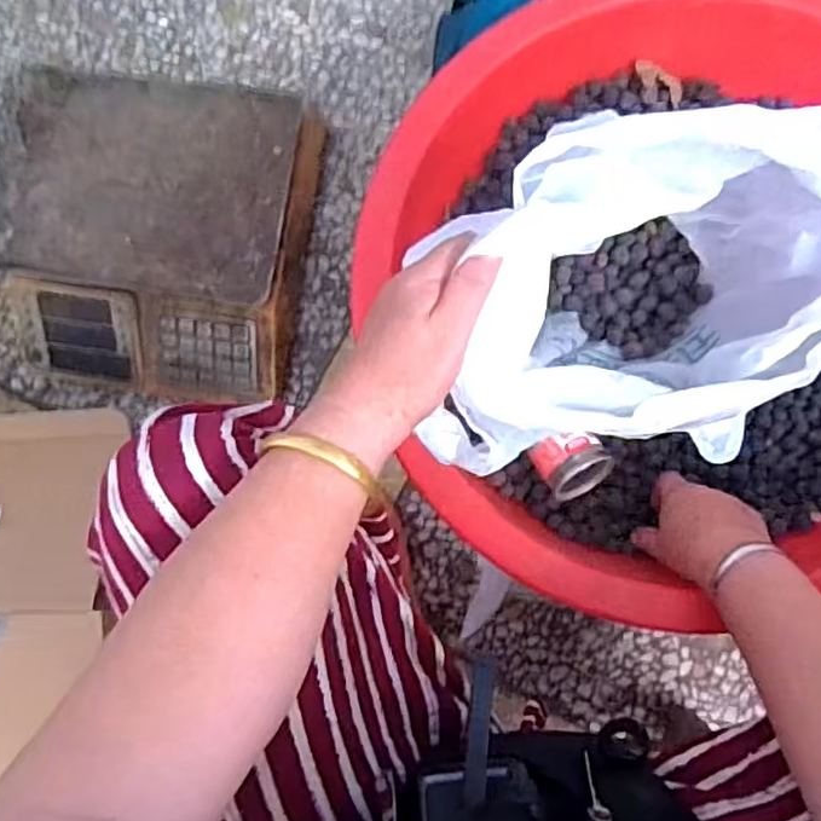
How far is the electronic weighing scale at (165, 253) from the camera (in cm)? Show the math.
Edge pixels: (165, 79), (165, 398)
Real size ≈ 36.9 cm
Apparent size = 398 - 79 = 319 px
Focal length ≈ 720 px
Distance from the camera = focal length × real size / apparent size = 720 × 36.9 / 319 = 83.3 cm
